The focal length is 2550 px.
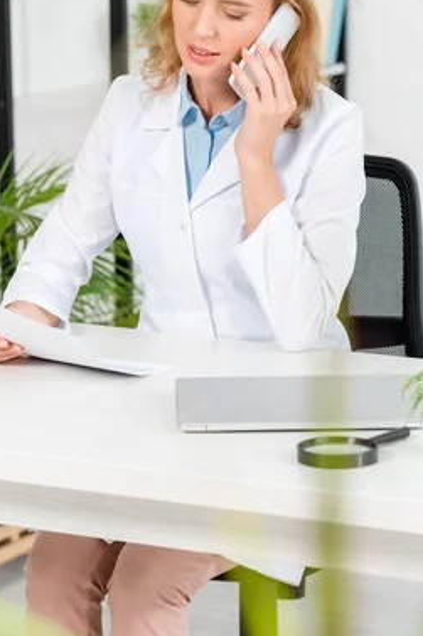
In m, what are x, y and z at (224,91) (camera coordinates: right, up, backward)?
(0.02, 0.29, -3.22)

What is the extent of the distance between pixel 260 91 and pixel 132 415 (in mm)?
651

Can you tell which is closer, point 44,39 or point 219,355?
point 219,355

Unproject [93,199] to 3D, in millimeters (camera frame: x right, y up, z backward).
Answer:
(-153, 153, -3293)

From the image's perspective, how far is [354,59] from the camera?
6.21m

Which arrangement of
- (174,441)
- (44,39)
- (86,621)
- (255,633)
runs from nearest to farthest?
(255,633) → (174,441) → (86,621) → (44,39)

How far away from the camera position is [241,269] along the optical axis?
3.10 meters

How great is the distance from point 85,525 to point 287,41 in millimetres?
1018

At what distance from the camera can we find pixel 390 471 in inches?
84.9

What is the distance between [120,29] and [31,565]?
2726mm

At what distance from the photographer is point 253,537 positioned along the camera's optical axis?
2.11m

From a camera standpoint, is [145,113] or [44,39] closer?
[145,113]

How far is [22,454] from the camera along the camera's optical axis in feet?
7.54

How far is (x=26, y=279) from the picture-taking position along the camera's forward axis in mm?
3209

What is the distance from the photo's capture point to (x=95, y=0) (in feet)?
17.9

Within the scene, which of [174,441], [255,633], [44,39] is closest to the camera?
[255,633]

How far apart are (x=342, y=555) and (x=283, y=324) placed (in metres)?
2.46

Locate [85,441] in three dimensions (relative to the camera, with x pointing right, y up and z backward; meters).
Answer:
(-0.12, -0.11, -2.36)

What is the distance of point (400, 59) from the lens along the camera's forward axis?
611 cm

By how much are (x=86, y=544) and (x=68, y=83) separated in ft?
9.18

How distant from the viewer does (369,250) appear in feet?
11.7

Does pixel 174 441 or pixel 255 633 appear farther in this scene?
pixel 174 441

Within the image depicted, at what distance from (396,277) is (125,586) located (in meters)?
1.01
